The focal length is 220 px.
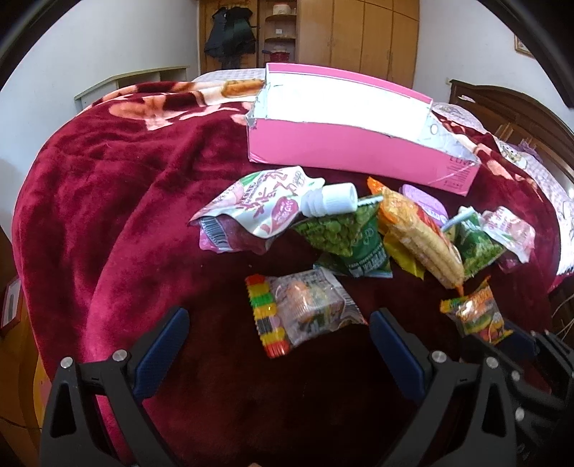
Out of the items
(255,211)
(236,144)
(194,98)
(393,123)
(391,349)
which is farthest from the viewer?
(194,98)

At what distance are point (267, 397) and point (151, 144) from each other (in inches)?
9.91

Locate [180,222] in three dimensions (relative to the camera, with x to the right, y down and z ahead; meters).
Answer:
(-0.075, -0.017, 0.160)

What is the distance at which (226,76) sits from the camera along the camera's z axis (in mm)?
760

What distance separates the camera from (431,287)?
0.419ft

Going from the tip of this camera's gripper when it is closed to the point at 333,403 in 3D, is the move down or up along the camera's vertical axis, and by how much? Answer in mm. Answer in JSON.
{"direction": "down", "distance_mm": 41}

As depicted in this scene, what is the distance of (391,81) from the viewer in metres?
2.004

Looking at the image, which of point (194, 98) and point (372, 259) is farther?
point (194, 98)

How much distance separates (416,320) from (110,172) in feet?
0.946

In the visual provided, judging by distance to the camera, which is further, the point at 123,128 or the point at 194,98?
the point at 194,98

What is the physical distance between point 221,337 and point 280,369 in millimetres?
34

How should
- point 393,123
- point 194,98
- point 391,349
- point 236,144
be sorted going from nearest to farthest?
1. point 391,349
2. point 236,144
3. point 393,123
4. point 194,98

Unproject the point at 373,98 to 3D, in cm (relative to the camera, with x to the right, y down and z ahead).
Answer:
(15.1, -22.8, 26.1)

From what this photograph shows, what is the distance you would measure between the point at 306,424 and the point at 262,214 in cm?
10.7

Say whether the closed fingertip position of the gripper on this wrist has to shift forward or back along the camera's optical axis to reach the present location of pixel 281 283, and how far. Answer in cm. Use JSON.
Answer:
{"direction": "back", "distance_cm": 1.9}

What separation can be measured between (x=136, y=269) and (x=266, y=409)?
11.8cm

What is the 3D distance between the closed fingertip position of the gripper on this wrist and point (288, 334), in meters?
0.035

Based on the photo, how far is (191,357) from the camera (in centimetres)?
9.6

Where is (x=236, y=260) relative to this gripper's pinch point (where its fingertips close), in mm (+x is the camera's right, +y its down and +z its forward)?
(-26, -25, 9)

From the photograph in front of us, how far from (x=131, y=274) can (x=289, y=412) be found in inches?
5.02

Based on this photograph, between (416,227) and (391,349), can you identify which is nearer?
(391,349)

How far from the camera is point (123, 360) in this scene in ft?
0.193

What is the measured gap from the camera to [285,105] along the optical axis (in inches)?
11.36

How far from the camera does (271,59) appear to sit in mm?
2215

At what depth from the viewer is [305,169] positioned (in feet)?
0.660

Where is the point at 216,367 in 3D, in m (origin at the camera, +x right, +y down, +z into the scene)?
(-0.030, 0.060, 0.094)

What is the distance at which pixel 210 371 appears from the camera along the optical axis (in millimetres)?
92
